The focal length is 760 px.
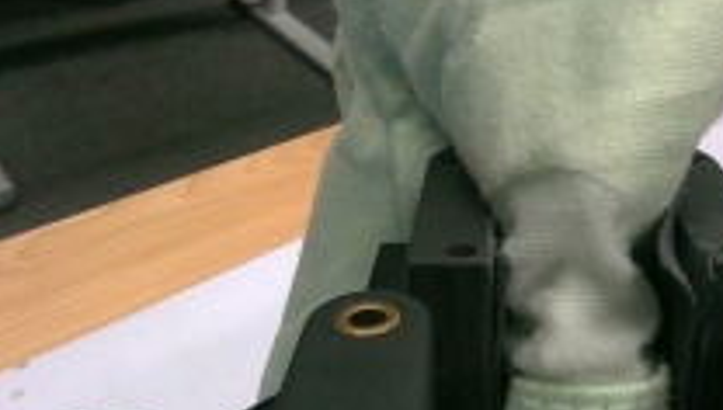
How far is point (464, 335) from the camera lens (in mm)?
80

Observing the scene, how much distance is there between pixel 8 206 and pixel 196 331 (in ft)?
4.035

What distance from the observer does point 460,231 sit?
8.4cm

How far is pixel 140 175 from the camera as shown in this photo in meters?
1.570

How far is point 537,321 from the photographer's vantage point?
0.281 feet

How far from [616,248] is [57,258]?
39.5cm

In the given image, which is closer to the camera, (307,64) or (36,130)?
(36,130)

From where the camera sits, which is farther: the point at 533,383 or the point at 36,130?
the point at 36,130

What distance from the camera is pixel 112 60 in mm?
1888

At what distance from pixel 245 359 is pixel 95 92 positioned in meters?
1.536

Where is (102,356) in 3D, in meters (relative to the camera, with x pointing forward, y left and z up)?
(0.363, 0.112, -0.068)

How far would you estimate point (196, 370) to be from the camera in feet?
1.177

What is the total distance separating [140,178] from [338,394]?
1.554 meters

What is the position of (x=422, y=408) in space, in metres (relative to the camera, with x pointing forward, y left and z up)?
(0.063, -0.005, -0.017)

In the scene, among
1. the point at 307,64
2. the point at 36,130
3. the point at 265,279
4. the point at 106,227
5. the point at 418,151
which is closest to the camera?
the point at 418,151

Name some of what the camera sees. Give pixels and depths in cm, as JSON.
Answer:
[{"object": "cloth", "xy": [564, 36], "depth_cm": 7.8}]

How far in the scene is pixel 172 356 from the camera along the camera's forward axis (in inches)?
14.37

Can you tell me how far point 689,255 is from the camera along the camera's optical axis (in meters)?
0.079
